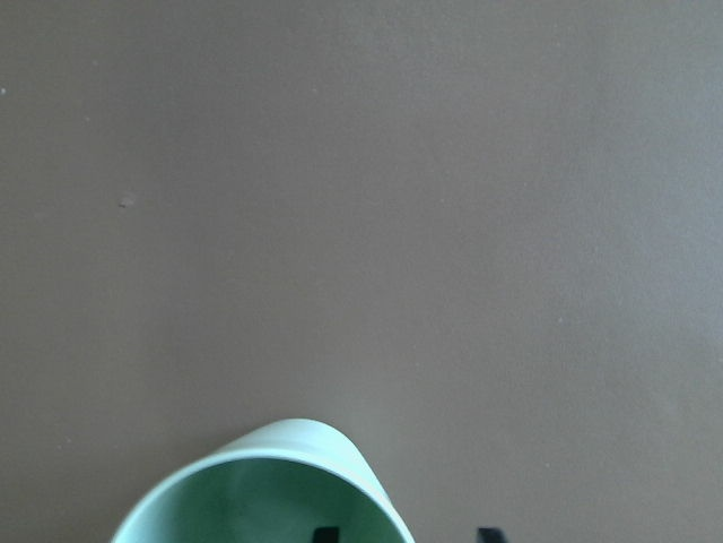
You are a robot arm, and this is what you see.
From this vantage point, how far off is pixel [97, 67]?
Answer:
8 in.
Estimate depth: pixel [524, 123].
Answer:
I'd estimate 8 in.
How far is pixel [174, 281] to pixel [324, 482]?
Answer:
Close to 4 in.
How far does pixel [174, 281] lie from the point of view of this shot?
Answer:
About 8 in.
depth of pixel [185, 163]
Answer:
Roughly 8 in.
